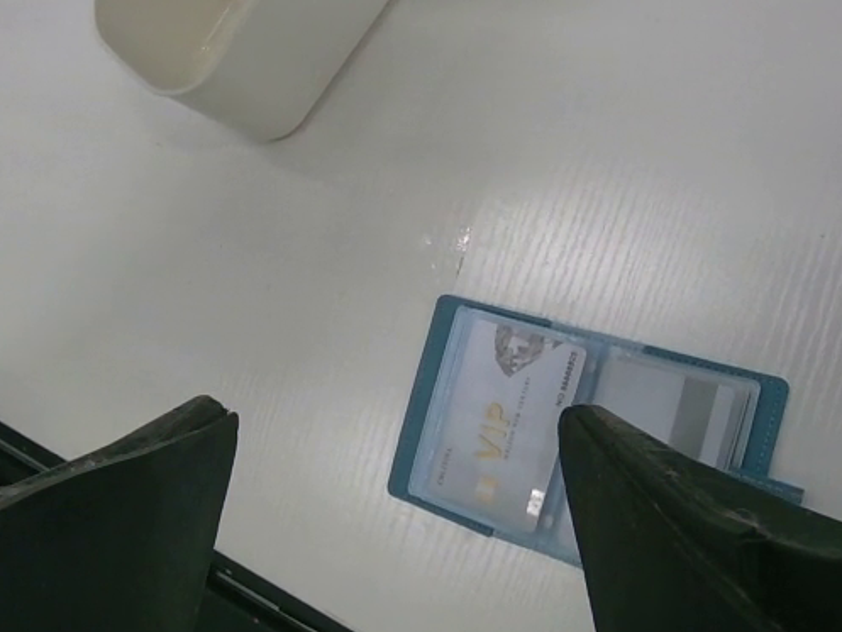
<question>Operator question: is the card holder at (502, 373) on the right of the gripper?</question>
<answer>Yes.</answer>
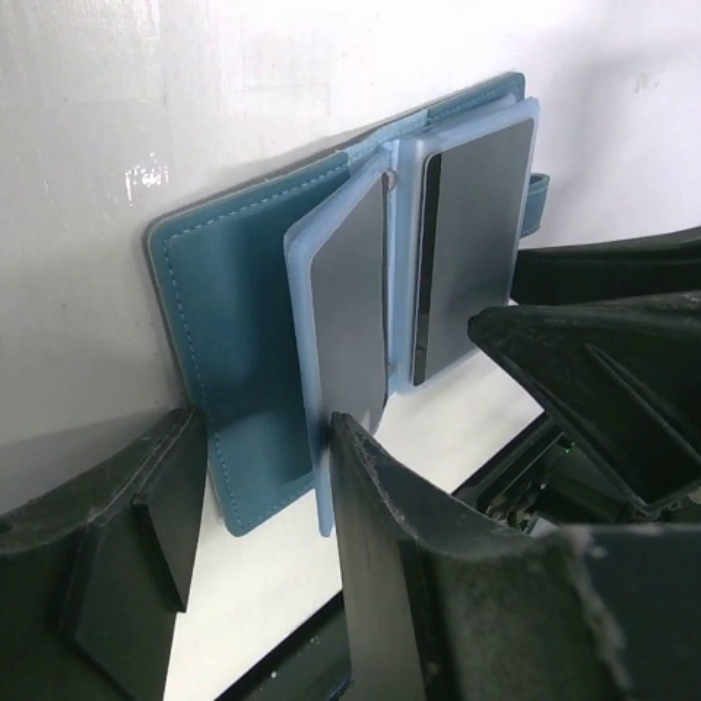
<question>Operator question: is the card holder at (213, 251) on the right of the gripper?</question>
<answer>No.</answer>
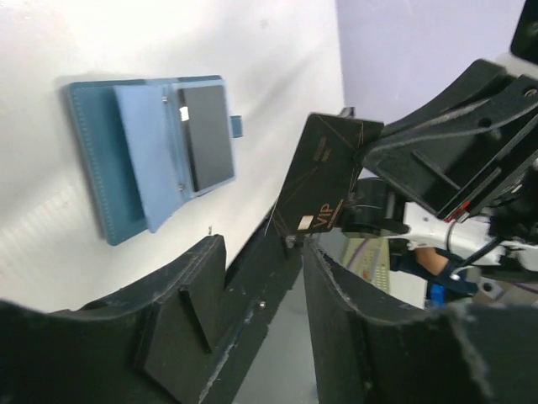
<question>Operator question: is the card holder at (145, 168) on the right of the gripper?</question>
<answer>No.</answer>
